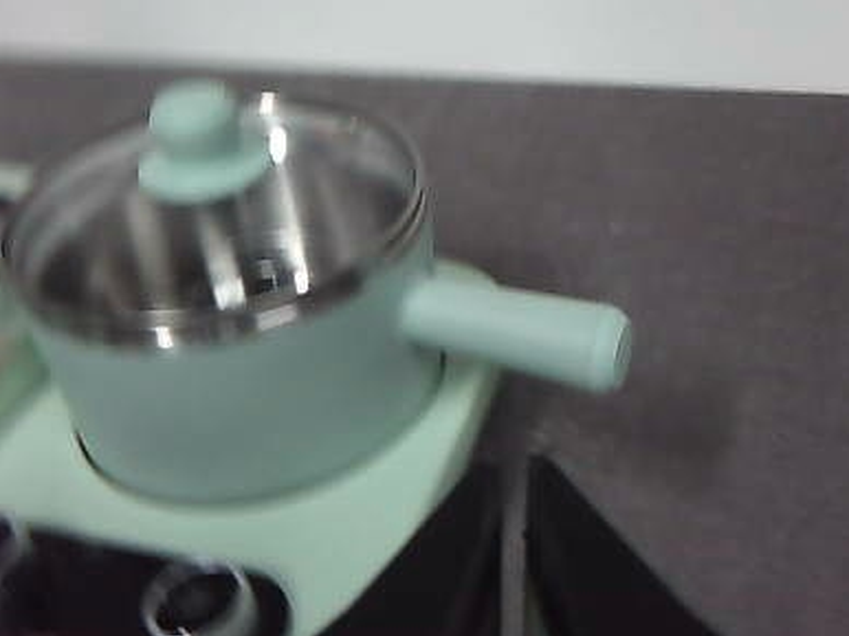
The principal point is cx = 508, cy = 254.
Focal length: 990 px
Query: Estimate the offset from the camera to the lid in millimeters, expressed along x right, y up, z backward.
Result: (-108, 11, -366)
